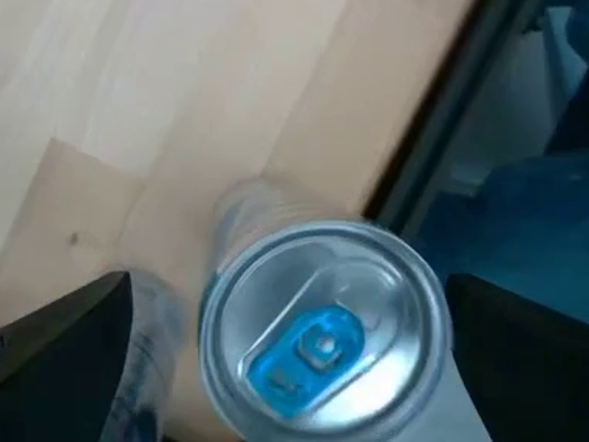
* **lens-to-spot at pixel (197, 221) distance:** 23.1 cm.
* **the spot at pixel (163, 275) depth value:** 23.3 cm.
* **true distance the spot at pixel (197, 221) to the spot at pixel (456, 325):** 15.0 cm.
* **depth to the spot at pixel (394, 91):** 23.6 cm.
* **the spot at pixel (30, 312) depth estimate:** 22.5 cm.
